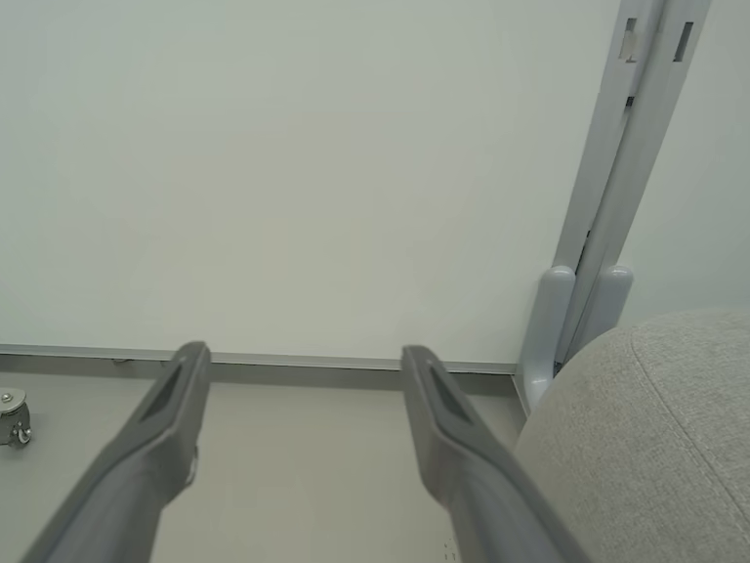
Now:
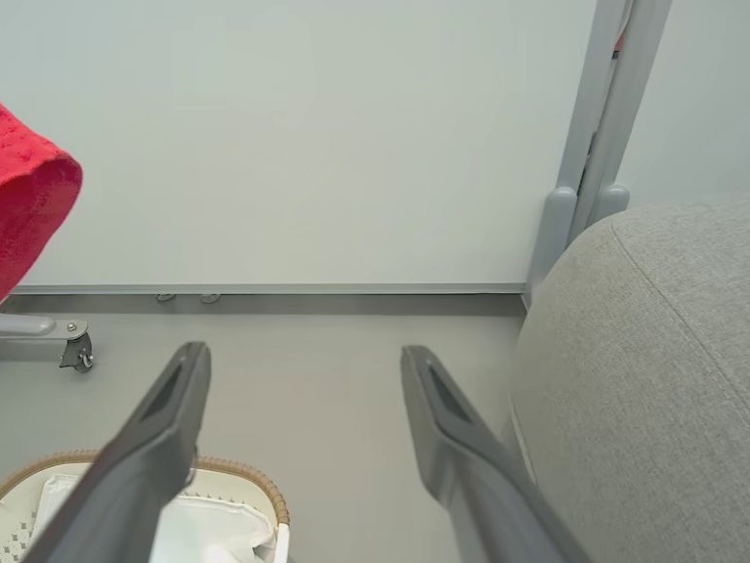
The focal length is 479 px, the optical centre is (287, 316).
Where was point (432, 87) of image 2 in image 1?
[418, 154]
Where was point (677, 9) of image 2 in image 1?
[691, 82]
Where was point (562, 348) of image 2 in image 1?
[575, 496]
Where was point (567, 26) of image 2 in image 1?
[570, 96]
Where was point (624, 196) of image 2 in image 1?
[627, 279]
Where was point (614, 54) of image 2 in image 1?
[621, 127]
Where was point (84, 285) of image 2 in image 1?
[29, 346]
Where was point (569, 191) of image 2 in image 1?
[567, 270]
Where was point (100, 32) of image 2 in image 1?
[47, 76]
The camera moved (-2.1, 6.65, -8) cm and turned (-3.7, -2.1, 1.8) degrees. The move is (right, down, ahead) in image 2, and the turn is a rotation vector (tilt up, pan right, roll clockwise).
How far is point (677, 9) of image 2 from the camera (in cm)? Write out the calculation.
Match in image 1: (691, 82)
Lens distortion: too large to triangulate
Estimated depth ≈ 51.4 cm
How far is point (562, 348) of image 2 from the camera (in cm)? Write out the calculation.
Match in image 1: (575, 496)
Lens distortion: small
With the camera's turn undone = (575, 496) rotated by (3.7, 2.1, -1.8) degrees = (598, 456)
Disparity in y = 456 - 348 = 108 px
Pixels from centre = 456 - 316 = 140 px
Depth = (focal length * move down - pixels from centre * move ahead) / disparity = (479 * 6.65 - 140 * (-8)) / 108 = (3185.35 - (-1120)) / 108 = 4305.35 / 108 = 39.9 cm
